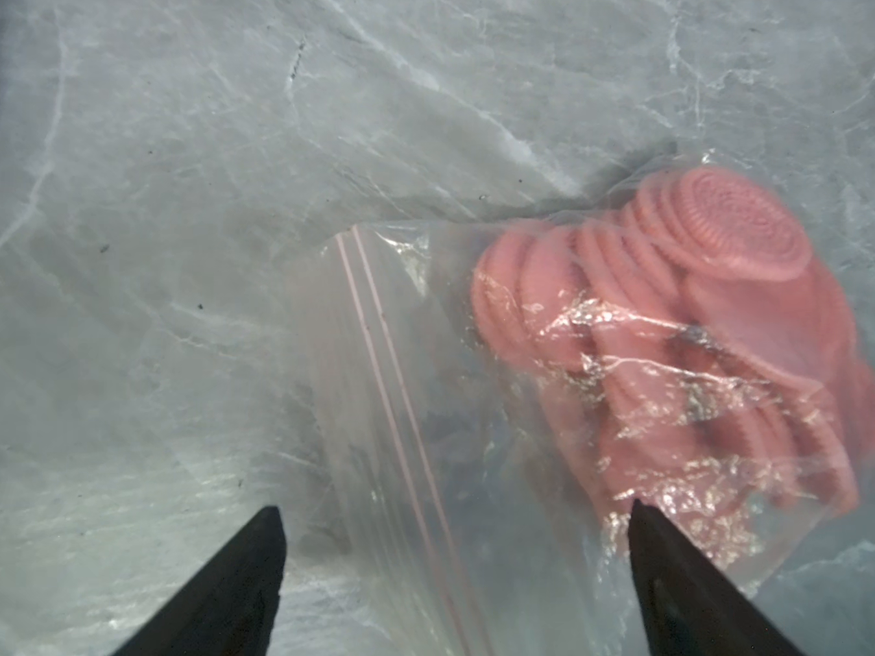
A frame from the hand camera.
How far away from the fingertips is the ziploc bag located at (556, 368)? 5.1 cm
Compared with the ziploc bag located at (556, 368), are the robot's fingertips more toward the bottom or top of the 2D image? bottom
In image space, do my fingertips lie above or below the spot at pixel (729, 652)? above
